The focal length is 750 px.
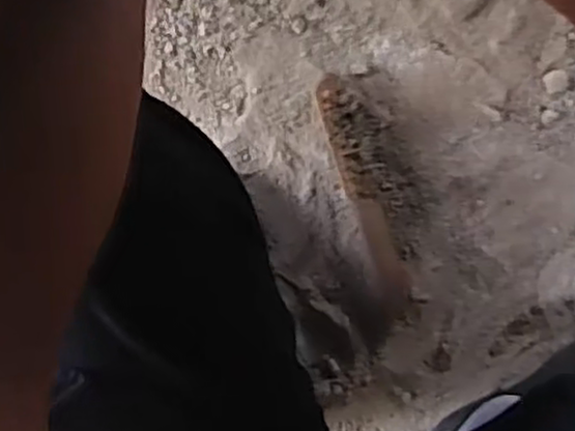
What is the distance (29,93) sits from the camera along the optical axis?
256 mm

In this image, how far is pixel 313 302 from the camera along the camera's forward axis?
74.4 cm

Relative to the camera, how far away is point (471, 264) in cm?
73.3

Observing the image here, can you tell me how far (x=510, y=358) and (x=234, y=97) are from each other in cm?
36.9

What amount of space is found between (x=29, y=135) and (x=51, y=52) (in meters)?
0.032

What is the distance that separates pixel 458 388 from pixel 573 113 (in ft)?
0.930

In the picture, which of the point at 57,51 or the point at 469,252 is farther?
the point at 469,252

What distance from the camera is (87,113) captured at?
27.0 centimetres

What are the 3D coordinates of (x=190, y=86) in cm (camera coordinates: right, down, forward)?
(-9.5, -12.6, 73.4)

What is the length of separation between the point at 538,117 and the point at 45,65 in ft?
1.779

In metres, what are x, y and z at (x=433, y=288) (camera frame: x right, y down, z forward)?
(0.142, 0.071, 0.741)

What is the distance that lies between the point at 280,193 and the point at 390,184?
0.106m

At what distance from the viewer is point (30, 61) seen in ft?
0.847

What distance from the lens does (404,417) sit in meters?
0.756

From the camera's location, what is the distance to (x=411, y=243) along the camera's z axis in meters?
0.734

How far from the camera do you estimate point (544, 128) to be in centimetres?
70.3

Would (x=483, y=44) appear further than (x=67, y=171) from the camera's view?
Yes

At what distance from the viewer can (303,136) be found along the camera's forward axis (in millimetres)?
718

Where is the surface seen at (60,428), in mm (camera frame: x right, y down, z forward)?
(-98, 92, 324)

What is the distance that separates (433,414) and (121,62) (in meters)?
0.574

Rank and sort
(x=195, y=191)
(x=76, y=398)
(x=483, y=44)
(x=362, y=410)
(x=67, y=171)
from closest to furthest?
(x=67, y=171) → (x=76, y=398) → (x=195, y=191) → (x=483, y=44) → (x=362, y=410)

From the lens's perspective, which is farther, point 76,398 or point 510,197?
point 510,197

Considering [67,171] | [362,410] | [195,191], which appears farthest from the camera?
[362,410]
